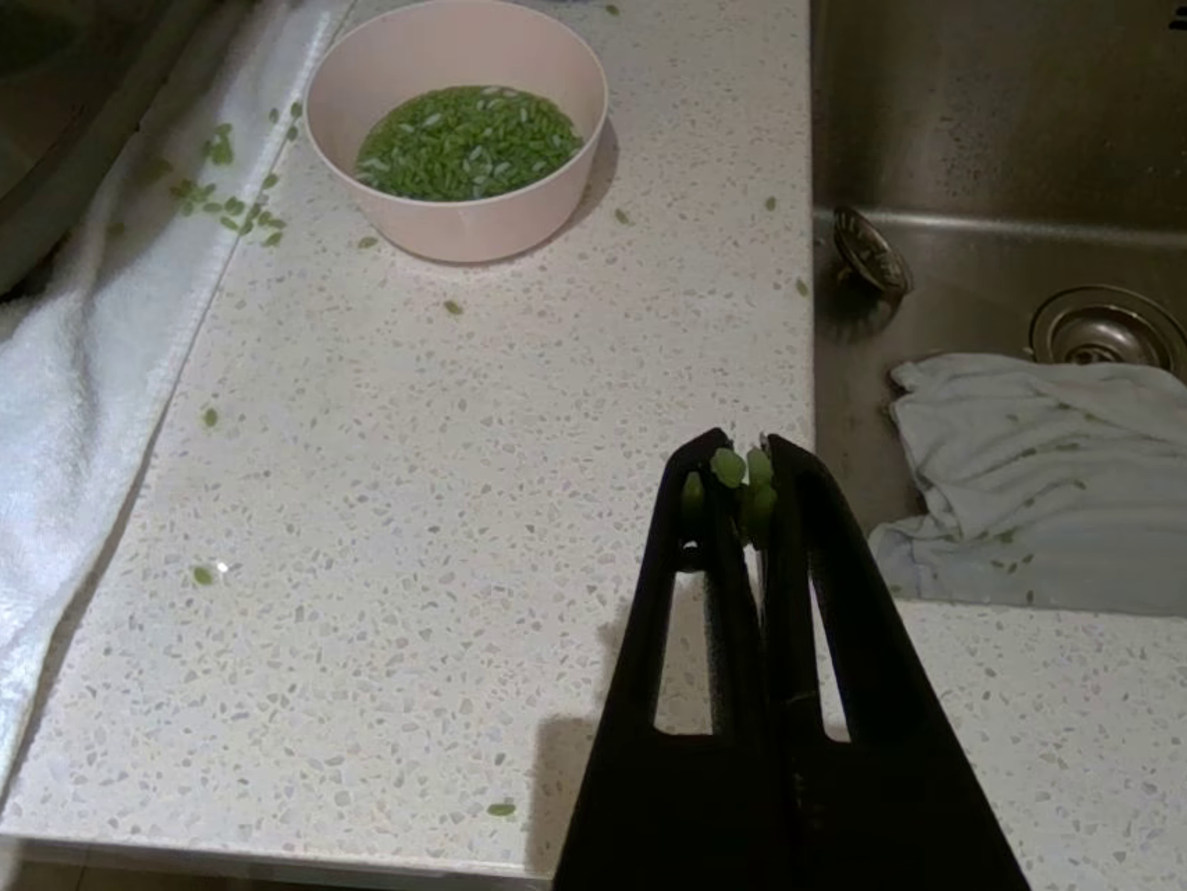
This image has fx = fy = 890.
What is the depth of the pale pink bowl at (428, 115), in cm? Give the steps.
True size ≈ 12.4 cm
Opposite edges: (313, 77), (589, 169)
Size in pixels = √((589 − 313)² + (169 − 77)²) = 291 px
Depth = focal length × true size ÷ size in pixels = 890 × 12.4 ÷ 291 = 37.9 cm
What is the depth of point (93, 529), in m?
0.329
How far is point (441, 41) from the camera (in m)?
0.388
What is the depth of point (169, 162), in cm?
40.8
